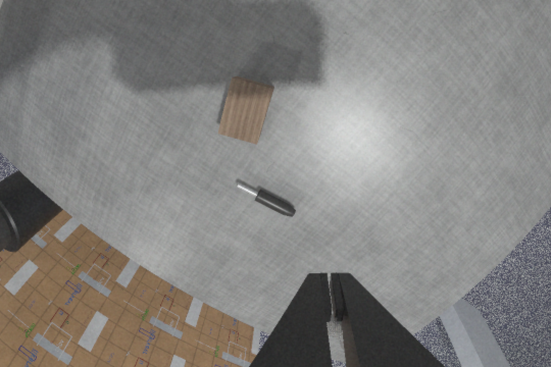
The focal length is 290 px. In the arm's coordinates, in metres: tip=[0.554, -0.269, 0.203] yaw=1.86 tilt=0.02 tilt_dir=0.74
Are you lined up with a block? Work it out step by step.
Block: pixel (245, 109)
Where the gripper would land: (305, 137)
Offset right in the image ≈ -0.040 m
Offset up in the image ≈ 0.024 m
Image right, in the arm's axes = (cos(yaw), sin(yaw)) = (cos(1.86), sin(1.86)) = (-0.285, 0.958)
Image up, in the arm's axes = (-sin(yaw), cos(yaw)) = (-0.958, -0.285)
Move = offset right × image right + offset up × image up = -0.040 × (-0.285, 0.958) + 0.024 × (-0.958, -0.285) = (-0.012, -0.045) m
New position = tip + move = (0.554, -0.269) + (-0.012, -0.045) = (0.542, -0.314) m
Length of the move = √((-0.012)² + (-0.045)²) = 0.047 m
Lined up (within 0.02 m)? 0.047 ≥ 0.02, so no
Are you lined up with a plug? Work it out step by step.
Plug: pixel (269, 201)
Where the gripper would land: (305, 137)
Offset right in the image ≈ -0.027 m
Offset up in the image ≈ -0.047 m
Image right, in the arm's axes = (cos(yaw), sin(yaw)) = (cos(1.86), sin(1.86)) = (-0.285, 0.958)
Image up, in the arm's axes = (-sin(yaw), cos(yaw)) = (-0.958, -0.285)
Move = offset right × image right + offset up × image up = -0.027 × (-0.285, 0.958) + (-0.047) × (-0.958, -0.285) = (0.053, -0.012) m
New position = tip + move = (0.554, -0.269) + (0.053, -0.012) = (0.607, -0.281) m
Length of the move = √(0.053² + (-0.012)²) = 0.054 m
Lined up (within 0.02 m)? 0.054 ≥ 0.02, so no
